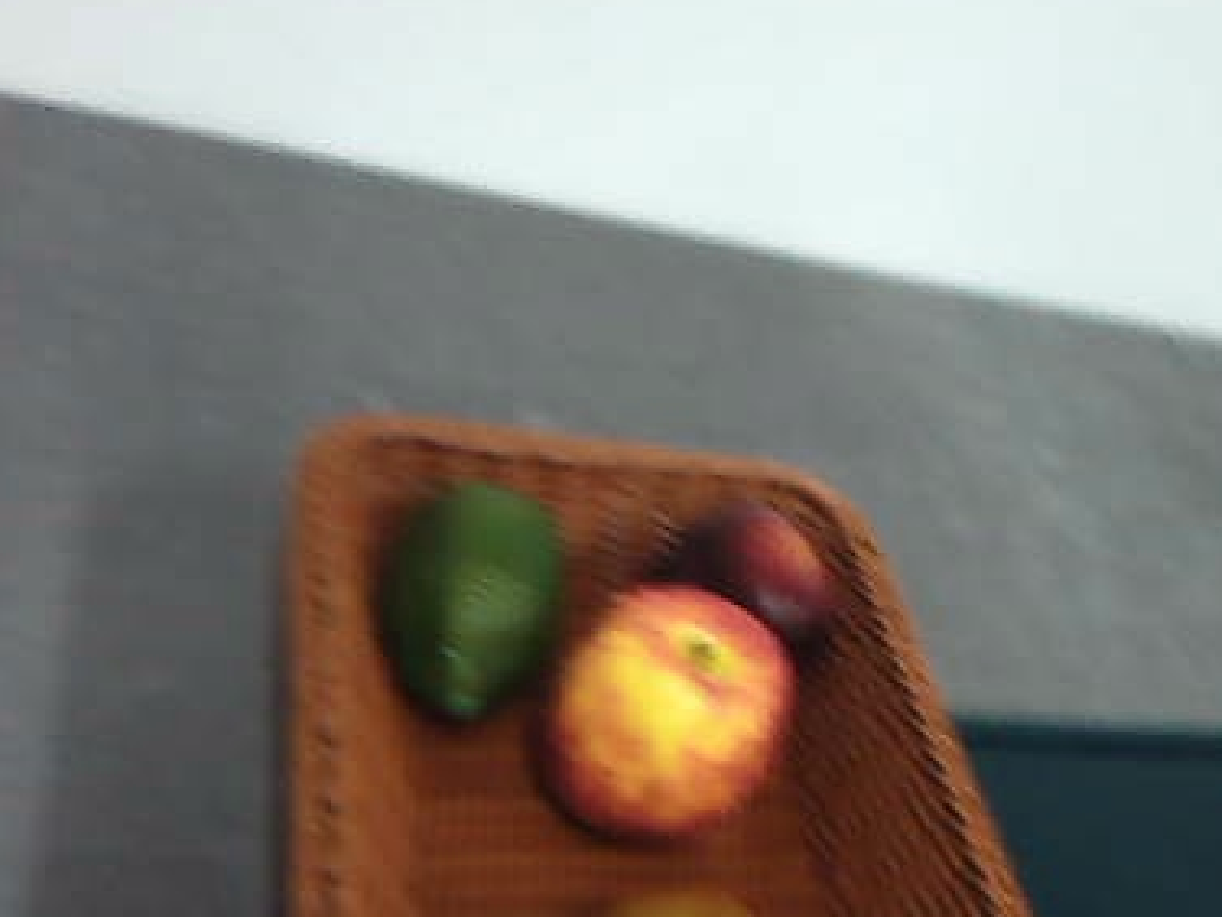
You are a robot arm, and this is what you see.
If the arm must grab whichever item is horizontally nearer the right edge of the image, which does it take, the green fruit located at (x=469, y=593) or the red-yellow apple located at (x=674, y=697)?
1) the red-yellow apple 2) the green fruit
1)
A tight bounding box around the red-yellow apple must grow to also include the green fruit located at (x=469, y=593). Which side edge has to be pushed outward, the left or right one?
1) left 2) right
1)
